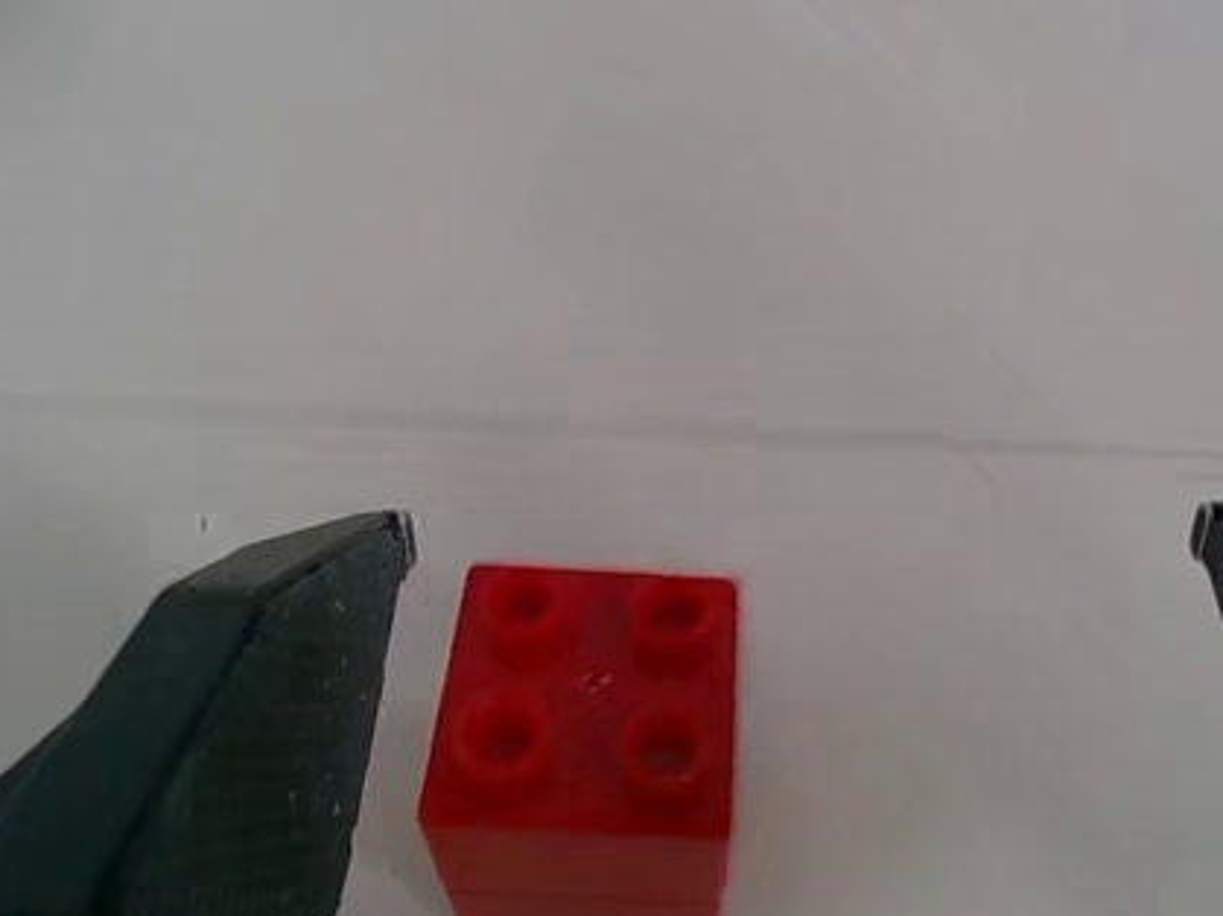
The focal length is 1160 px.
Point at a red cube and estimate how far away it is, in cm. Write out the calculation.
Position in the image: (591, 754)
Edge pixels: (430, 750), (736, 765)
Size in pixels = √((736 − 430)² + (765 − 750)²) = 306 px
Actual size ≈ 3.2 cm
Depth = focal length × actual size ÷ size in pixels = 1160 × 3.2 ÷ 306 = 12.1 cm
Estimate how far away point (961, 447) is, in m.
0.19
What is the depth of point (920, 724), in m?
0.15
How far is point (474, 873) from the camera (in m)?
0.12
